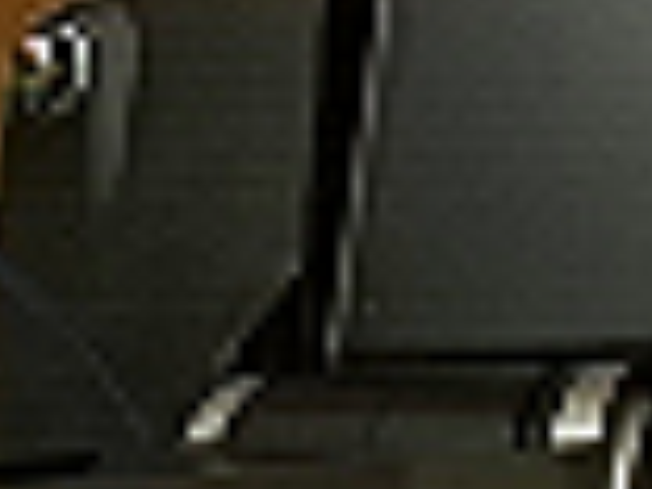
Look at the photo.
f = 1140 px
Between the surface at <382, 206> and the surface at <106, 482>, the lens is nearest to the surface at <106, 482>.
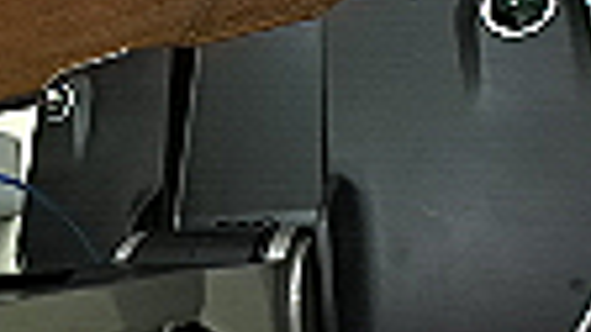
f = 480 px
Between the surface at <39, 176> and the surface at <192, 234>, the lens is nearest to the surface at <192, 234>.
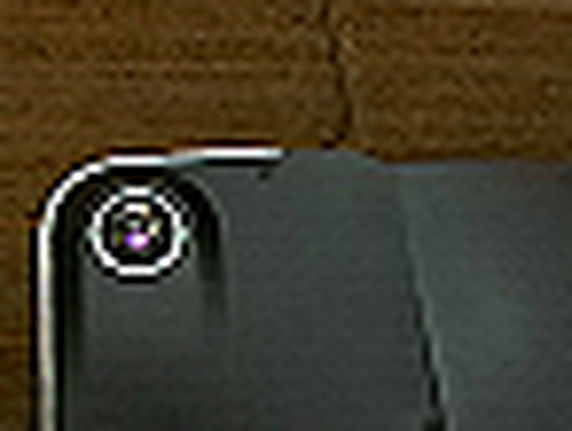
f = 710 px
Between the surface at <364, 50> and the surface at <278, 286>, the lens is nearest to the surface at <278, 286>.
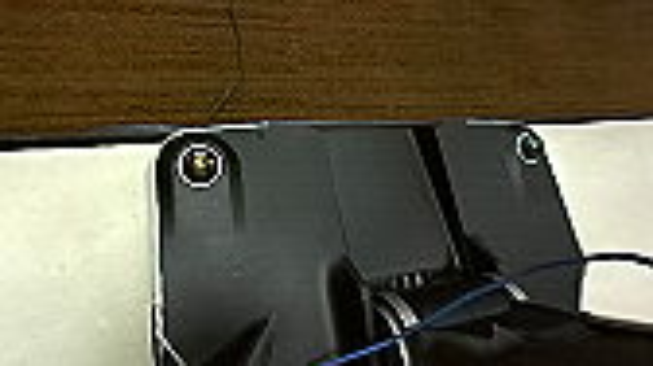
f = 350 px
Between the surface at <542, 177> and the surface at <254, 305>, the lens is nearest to the surface at <254, 305>.
